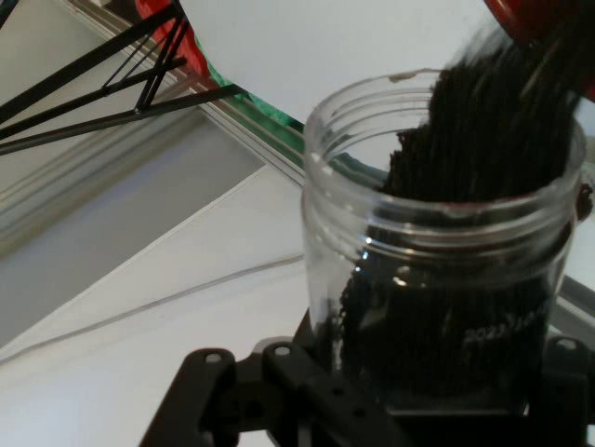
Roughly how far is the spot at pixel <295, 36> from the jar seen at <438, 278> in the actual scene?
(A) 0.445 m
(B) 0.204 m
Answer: A
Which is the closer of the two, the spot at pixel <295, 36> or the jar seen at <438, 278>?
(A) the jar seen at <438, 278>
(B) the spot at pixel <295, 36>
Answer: A
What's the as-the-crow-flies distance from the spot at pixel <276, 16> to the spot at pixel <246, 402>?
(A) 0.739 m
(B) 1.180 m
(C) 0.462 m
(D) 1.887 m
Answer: C
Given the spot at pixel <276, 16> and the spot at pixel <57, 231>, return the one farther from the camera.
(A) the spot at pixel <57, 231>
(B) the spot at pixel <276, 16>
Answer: A
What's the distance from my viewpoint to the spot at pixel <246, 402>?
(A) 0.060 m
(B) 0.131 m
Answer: B
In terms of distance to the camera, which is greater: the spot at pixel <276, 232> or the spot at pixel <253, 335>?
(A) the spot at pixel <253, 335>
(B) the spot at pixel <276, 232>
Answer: B
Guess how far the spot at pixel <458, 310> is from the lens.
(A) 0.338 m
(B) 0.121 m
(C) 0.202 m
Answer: B
